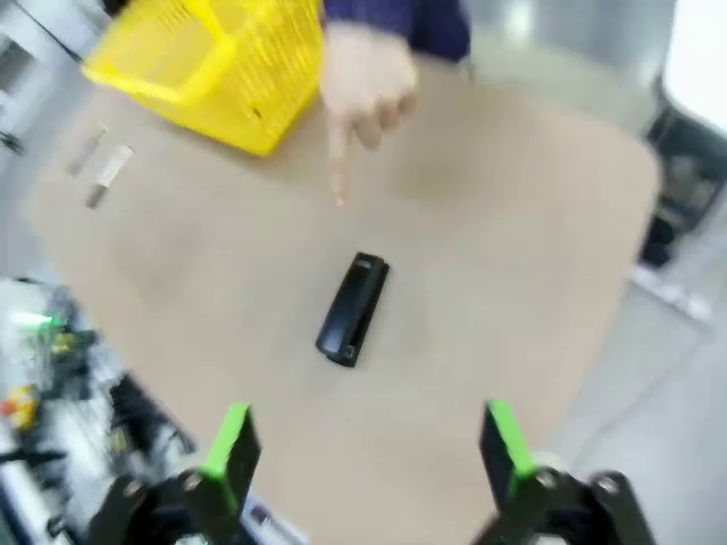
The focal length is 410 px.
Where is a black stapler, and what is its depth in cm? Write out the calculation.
Pixel: (347, 323)
Opposite edges: (332, 360), (370, 254)
Apparent span = √((370 − 332)² + (360 − 254)²) = 113 px
Physical span ≈ 11.3 cm
Depth = focal length × physical span / apparent span = 410 × 11.3 / 113 = 41.0 cm
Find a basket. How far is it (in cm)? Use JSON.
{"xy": [228, 68], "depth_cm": 37.7}
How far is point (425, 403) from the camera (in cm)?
39.8
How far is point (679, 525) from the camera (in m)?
0.898
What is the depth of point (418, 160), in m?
0.478
